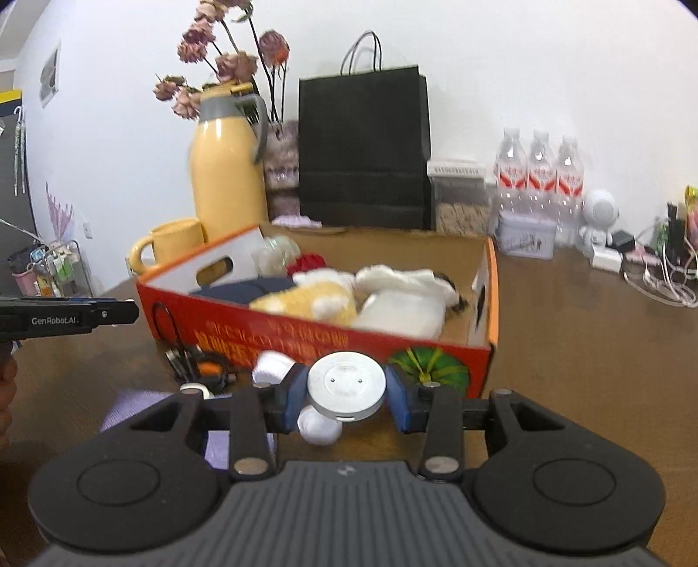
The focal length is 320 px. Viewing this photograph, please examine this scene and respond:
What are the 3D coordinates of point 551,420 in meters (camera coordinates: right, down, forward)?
(0.053, 0.033, 0.067)

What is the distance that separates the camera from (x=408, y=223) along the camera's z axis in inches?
22.78

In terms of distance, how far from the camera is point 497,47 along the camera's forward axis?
46.2 centimetres

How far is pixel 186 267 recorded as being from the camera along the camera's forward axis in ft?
1.126

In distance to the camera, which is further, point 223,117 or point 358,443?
point 223,117

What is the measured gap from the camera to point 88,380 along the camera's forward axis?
24.7cm

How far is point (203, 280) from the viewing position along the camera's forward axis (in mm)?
366

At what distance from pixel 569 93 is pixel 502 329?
534mm

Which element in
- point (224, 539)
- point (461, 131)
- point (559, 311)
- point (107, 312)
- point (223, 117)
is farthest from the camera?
point (461, 131)

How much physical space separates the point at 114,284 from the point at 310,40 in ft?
4.527

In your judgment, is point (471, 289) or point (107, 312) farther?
point (471, 289)

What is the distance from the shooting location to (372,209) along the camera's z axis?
1.956 ft

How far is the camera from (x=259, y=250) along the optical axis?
46.2 centimetres

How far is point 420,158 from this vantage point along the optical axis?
20.55 inches

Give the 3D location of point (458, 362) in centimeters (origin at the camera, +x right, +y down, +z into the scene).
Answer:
(6.4, 4.1, 17.8)

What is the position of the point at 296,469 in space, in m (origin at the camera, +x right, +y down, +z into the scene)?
(-0.010, 0.034, 0.055)

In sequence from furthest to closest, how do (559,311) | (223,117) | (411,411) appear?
1. (223,117)
2. (559,311)
3. (411,411)

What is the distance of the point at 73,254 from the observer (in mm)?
1294

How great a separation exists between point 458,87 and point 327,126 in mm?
279

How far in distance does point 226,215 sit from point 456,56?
552mm

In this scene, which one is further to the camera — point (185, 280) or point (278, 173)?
point (278, 173)

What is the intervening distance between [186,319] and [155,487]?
24.5 centimetres

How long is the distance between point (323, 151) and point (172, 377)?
0.497 m
